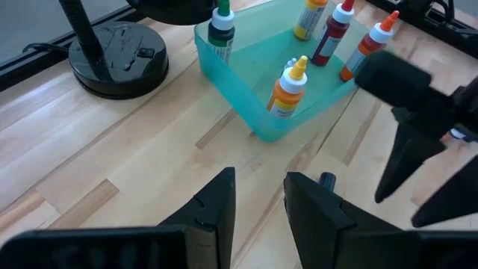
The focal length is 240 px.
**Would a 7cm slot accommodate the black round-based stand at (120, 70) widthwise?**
Nope

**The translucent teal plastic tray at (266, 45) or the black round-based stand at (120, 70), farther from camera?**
The translucent teal plastic tray is further.

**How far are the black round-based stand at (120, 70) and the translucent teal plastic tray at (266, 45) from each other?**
I'd say 23.8cm.

